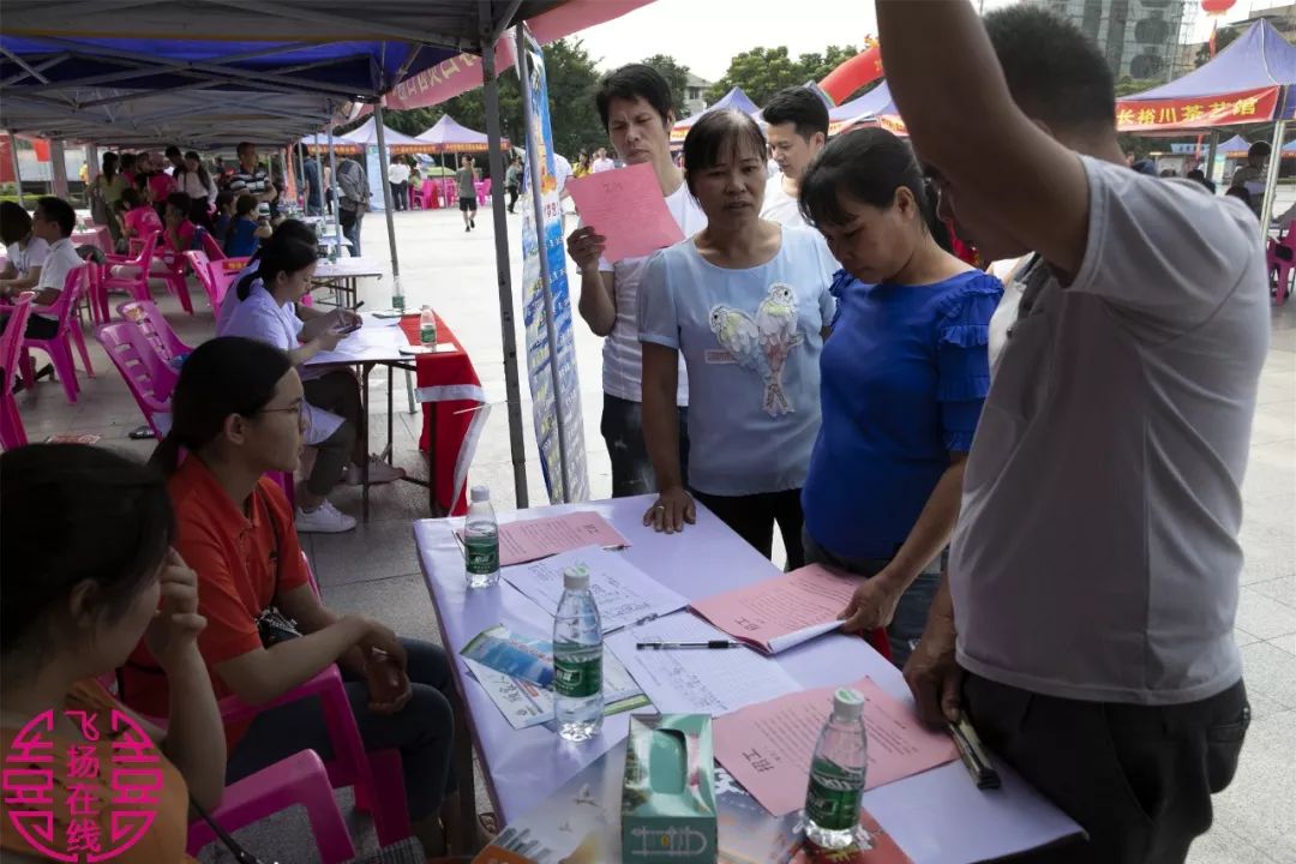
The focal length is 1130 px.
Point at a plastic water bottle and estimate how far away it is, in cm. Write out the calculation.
Pixel: (577, 659)
Edges: (576, 568), (579, 739)
Span in pixels = √((579 - 576)² + (739 - 568)²) = 171 px
True span ≈ 21.1 cm
Distance = focal length · true span / span in pixels = 1130 · 21.1 / 171 = 139.4 cm
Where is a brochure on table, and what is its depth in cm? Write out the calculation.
Pixel: (535, 669)
Edges: (465, 661), (648, 702)
Span in pixels = √((648 - 465)² + (702 - 661)²) = 188 px
True span ≈ 25.3 cm
Distance = focal length · true span / span in pixels = 1130 · 25.3 / 188 = 152.1 cm
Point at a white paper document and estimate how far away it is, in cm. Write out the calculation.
Pixel: (697, 667)
Edges: (606, 645), (796, 690)
Span in pixels = √((796 - 606)² + (690 - 645)²) = 195 px
True span ≈ 25.9 cm
Distance = focal length · true span / span in pixels = 1130 · 25.9 / 195 = 150.1 cm
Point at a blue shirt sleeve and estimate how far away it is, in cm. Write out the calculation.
Pixel: (965, 359)
Edges: (954, 451), (976, 277)
Span in pixels = √((976 - 954)² + (451 - 277)²) = 175 px
True span ≈ 24.8 cm
Distance = focal length · true span / span in pixels = 1130 · 24.8 / 175 = 160.1 cm
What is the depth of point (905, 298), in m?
1.665
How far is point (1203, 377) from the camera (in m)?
1.046
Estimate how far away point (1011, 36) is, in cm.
105.7
